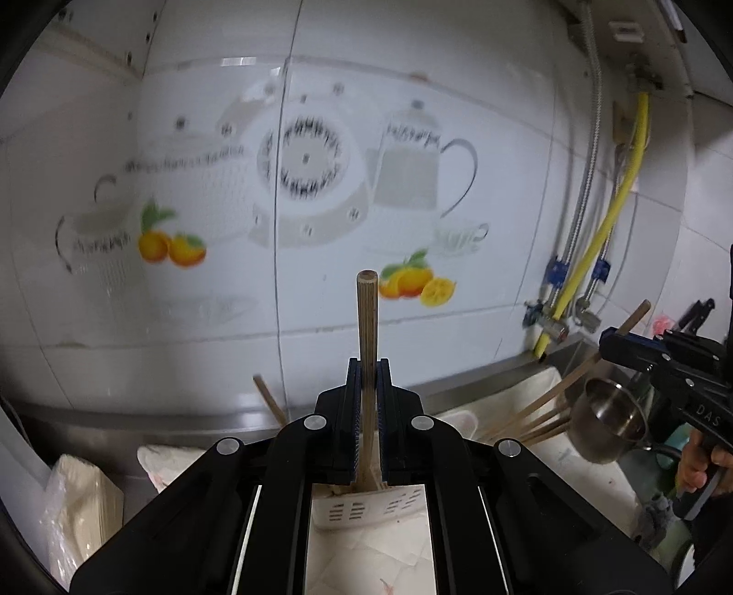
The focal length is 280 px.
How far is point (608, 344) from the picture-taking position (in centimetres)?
12.8

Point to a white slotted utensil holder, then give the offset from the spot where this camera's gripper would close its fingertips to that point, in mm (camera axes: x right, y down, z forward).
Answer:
(366, 508), offset (-2, 182, 97)

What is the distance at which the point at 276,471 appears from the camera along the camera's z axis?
0.058m

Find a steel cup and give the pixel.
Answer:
(604, 423)

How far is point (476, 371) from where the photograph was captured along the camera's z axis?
16.10 inches

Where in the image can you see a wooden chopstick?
(368, 329)

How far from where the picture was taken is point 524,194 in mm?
295

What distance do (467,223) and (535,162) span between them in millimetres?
136

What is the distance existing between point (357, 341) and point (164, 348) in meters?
0.208

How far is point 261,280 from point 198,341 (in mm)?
92

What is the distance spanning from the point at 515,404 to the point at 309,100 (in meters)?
0.547

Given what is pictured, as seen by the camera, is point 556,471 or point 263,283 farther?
point 556,471

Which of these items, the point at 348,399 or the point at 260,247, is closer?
the point at 348,399

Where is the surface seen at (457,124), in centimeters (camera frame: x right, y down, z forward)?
(8.6, -16.7, 22.8)

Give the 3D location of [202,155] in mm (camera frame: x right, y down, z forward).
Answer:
(-127, -107, 169)

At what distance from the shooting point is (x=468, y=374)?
0.402 m

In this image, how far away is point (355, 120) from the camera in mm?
199

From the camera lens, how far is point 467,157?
0.815 feet

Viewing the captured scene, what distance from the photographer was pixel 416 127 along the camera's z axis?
0.716 feet

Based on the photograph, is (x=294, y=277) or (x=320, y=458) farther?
(x=294, y=277)
